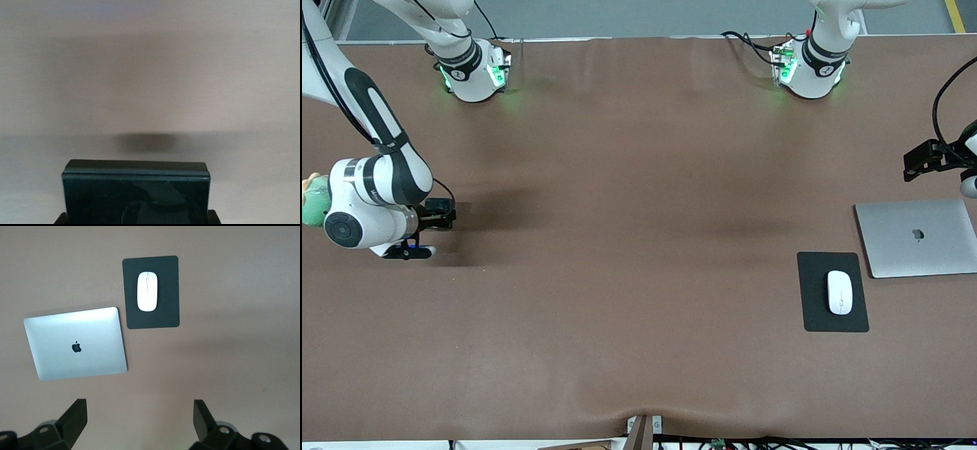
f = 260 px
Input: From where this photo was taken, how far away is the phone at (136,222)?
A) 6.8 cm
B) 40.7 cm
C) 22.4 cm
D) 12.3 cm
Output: D) 12.3 cm
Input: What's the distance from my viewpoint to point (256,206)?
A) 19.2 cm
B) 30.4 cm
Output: A) 19.2 cm
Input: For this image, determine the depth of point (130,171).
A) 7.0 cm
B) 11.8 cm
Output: B) 11.8 cm
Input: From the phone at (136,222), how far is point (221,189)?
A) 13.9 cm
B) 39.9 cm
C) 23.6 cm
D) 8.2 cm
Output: D) 8.2 cm
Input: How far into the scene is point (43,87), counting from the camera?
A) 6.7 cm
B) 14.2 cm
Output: B) 14.2 cm
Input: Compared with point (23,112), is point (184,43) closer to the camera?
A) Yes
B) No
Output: A) Yes
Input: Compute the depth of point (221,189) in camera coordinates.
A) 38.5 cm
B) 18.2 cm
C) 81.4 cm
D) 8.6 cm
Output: B) 18.2 cm
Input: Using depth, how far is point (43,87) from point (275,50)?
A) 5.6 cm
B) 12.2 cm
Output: B) 12.2 cm
